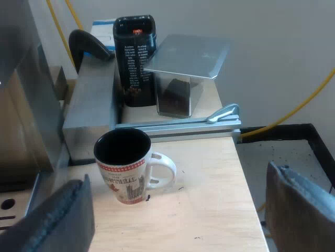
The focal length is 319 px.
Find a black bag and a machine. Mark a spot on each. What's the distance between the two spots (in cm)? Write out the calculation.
Black bag: pixel (134, 58), depth ≈ 63.7 cm
Machine: pixel (20, 94), depth ≈ 41.6 cm
Difference across the image ≈ 15.6 cm
Depth difference = 63.7 - 41.6 = 22.1 cm
Distance = sqrt(difference across the image^2 + depth difference^2) = sqrt(15.6^2 + 22.1^2) = 27.1 cm
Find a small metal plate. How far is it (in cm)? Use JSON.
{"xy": [186, 60], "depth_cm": 61.9}
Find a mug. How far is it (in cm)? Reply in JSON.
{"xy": [128, 167], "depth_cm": 43.3}
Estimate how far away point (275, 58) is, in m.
1.32
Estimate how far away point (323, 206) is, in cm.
8.0
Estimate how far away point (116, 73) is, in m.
0.70
